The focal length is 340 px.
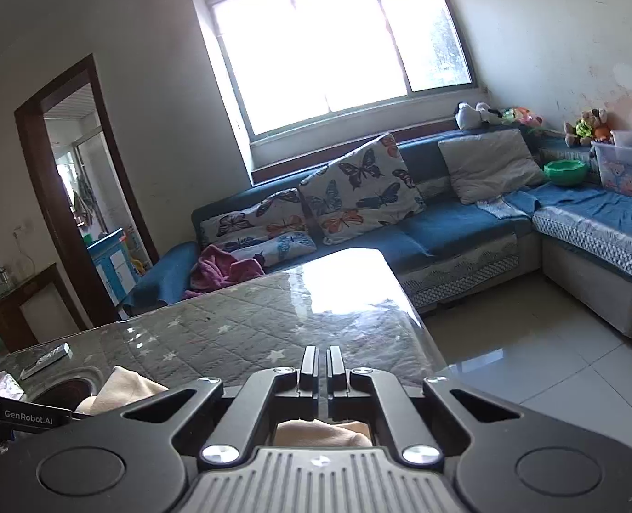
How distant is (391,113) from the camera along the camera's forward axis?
2494mm

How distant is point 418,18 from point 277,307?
2918mm

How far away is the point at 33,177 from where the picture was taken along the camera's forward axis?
1822mm

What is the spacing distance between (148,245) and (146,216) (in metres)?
0.201

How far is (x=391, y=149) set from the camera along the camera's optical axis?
71.32 inches

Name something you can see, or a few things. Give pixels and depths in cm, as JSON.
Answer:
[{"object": "blue corner sofa", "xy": [458, 230], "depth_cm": 142.1}, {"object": "cream garment", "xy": [128, 391], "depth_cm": 23.2}, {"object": "remote", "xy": [47, 361], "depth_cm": 57.2}]

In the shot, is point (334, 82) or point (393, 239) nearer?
point (393, 239)

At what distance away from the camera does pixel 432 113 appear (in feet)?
8.171

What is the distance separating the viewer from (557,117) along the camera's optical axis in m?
1.693

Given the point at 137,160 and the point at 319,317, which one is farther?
the point at 137,160

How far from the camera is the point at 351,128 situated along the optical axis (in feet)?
8.275

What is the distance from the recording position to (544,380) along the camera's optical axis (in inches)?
35.37

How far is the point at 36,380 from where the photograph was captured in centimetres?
51.4

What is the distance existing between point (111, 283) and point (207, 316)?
290.7 centimetres

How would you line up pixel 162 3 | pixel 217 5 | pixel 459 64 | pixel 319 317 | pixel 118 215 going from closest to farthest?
pixel 319 317
pixel 162 3
pixel 217 5
pixel 459 64
pixel 118 215

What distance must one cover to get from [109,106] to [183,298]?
1.411 m

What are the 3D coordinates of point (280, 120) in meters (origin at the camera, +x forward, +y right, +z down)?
(2.592, -0.289, -1.099)

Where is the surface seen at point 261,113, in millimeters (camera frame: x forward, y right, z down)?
(2562, -436, -1151)
